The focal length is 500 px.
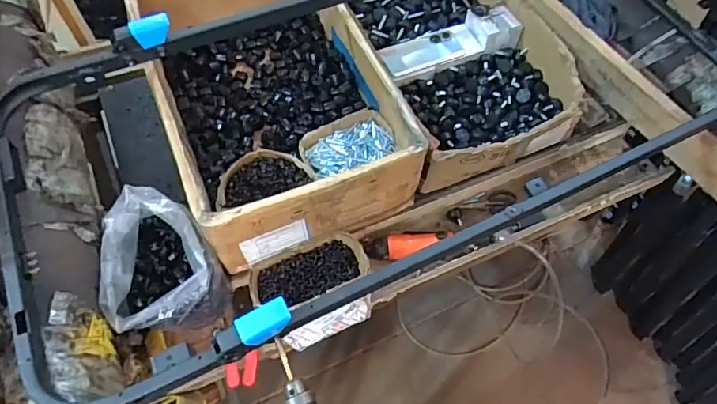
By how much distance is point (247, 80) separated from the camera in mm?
994

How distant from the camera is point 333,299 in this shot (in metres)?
0.574

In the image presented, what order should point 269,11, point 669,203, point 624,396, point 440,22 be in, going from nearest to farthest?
point 269,11
point 440,22
point 669,203
point 624,396

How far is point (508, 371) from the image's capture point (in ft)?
4.309

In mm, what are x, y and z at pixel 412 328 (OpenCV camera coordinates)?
(163, 374, 1490)

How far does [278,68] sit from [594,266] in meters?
1.184

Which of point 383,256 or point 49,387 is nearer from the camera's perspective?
point 49,387

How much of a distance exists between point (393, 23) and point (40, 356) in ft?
2.759

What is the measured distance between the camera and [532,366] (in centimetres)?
129.7

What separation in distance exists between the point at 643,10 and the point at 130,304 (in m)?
1.008

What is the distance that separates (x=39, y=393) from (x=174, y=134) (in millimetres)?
358

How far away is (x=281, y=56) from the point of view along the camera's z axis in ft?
3.357

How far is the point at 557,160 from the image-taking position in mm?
1021

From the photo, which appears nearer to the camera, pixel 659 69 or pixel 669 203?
pixel 659 69

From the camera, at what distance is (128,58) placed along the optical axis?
752 millimetres

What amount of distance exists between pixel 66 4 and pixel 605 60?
131.1 cm

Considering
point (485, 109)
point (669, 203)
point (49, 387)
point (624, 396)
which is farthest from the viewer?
point (624, 396)

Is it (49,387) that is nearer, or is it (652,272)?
(49,387)

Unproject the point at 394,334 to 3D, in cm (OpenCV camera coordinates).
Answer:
(10.6, 38.2, 145.3)

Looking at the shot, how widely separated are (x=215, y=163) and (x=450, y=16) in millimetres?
592

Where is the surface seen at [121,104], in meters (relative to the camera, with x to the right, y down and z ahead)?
(-0.456, -0.190, 0.993)

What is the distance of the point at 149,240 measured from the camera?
0.769 metres

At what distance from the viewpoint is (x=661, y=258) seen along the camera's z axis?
130.2cm
